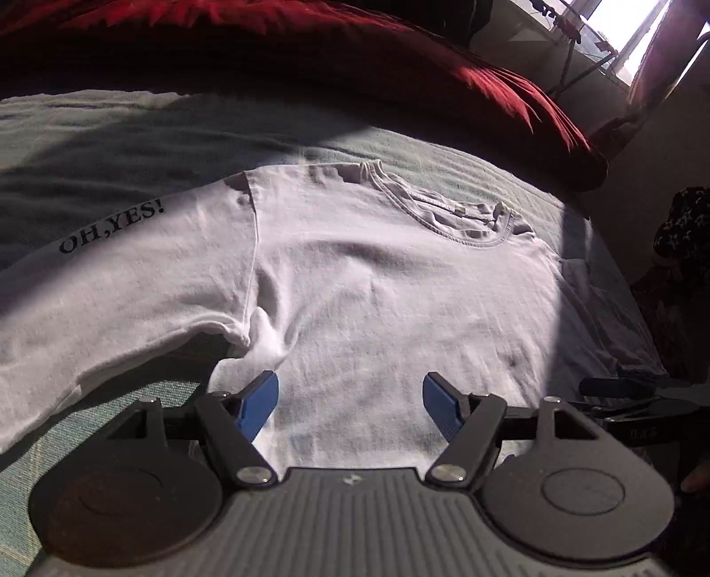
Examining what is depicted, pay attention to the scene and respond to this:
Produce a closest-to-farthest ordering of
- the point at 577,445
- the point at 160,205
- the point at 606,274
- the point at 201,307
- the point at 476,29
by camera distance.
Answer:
the point at 577,445, the point at 201,307, the point at 160,205, the point at 606,274, the point at 476,29

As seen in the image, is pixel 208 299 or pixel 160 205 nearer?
pixel 208 299

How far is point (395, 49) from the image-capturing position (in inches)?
17.09

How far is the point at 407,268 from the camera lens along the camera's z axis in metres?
0.28

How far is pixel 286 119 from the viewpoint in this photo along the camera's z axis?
0.36m

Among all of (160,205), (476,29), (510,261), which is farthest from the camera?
(476,29)

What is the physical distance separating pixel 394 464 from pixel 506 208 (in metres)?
0.35

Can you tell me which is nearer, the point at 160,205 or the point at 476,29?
the point at 160,205

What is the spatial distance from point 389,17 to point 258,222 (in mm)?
794

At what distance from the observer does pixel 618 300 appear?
473 millimetres

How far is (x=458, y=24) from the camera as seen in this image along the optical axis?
0.95 m

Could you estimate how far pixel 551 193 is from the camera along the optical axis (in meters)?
0.60

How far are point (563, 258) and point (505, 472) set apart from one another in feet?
1.63

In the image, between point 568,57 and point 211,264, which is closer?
point 211,264

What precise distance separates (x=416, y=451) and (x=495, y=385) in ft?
0.30

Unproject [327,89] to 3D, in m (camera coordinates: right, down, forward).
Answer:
(-0.037, -0.330, 0.446)

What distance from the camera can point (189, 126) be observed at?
0.961 feet

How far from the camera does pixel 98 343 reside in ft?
0.50

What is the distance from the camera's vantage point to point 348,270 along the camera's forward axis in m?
0.25

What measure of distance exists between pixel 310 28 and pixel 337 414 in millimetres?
529

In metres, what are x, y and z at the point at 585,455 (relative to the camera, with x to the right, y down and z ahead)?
(0.052, 0.035, 0.054)

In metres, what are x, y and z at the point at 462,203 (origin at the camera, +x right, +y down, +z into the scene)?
(0.136, -0.116, 0.377)

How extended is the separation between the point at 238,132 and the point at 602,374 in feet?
1.67
